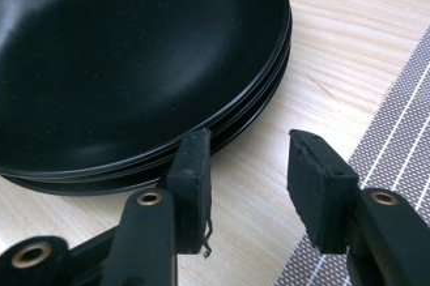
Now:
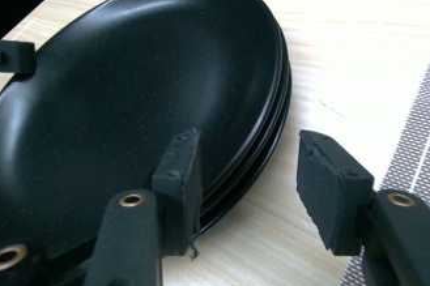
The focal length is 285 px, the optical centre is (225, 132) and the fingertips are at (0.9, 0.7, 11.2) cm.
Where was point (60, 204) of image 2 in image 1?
[41, 124]
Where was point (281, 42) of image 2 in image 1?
[289, 17]
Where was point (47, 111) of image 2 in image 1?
[33, 35]
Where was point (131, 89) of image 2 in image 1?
[126, 31]
